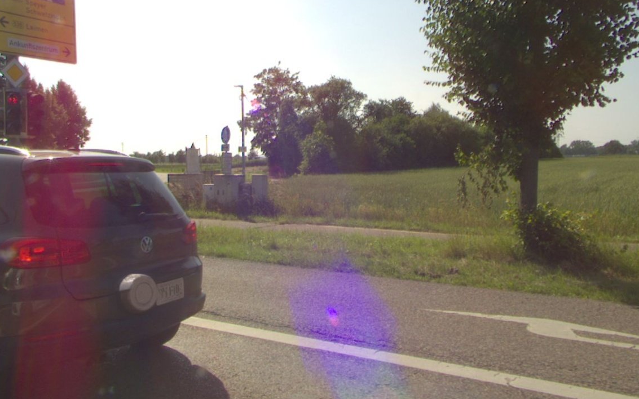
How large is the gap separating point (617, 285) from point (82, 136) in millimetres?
77361

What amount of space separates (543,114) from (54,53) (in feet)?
43.3

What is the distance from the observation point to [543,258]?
9184 millimetres

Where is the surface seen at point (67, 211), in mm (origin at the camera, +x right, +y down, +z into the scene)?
(-1587, 75, 3405)

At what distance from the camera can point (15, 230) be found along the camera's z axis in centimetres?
321

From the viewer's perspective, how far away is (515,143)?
381 inches

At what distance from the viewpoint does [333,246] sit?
11248 mm

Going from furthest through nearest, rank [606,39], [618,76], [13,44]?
1. [13,44]
2. [606,39]
3. [618,76]

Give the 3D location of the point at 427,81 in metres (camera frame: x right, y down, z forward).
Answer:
(2.02, -2.13, 10.47)

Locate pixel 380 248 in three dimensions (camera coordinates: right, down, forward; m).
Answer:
(1.13, 0.87, 10.42)

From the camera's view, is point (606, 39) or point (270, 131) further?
point (270, 131)

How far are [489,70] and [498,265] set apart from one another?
9.72ft

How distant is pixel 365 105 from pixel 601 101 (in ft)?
139

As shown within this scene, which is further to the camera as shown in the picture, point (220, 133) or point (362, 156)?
point (362, 156)

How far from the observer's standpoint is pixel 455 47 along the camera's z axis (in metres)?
9.17

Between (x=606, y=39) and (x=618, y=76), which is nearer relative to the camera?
(x=618, y=76)

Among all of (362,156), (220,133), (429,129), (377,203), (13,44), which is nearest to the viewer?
(13,44)

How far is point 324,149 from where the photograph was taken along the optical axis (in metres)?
44.9

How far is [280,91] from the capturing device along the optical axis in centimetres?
7119

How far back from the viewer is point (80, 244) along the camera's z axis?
332cm

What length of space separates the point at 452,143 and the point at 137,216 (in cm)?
6030

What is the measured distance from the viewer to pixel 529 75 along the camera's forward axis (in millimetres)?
8492

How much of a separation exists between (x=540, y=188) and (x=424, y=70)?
2.85 m
